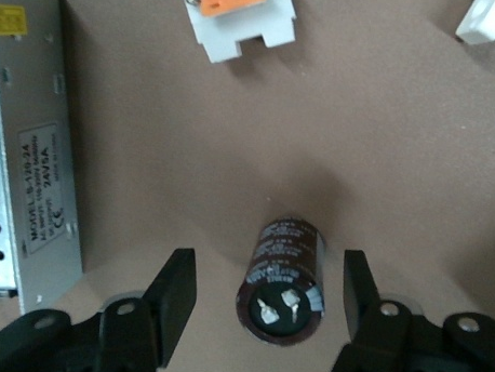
For this image, determine the depth of the perforated metal power-supply box at (x=5, y=141). Give it in m. Roughly is fine.

~0.14 m.

How far away from the viewer does the capacitor at (x=282, y=281) sit in m? Roughly is fine.

~0.13 m.

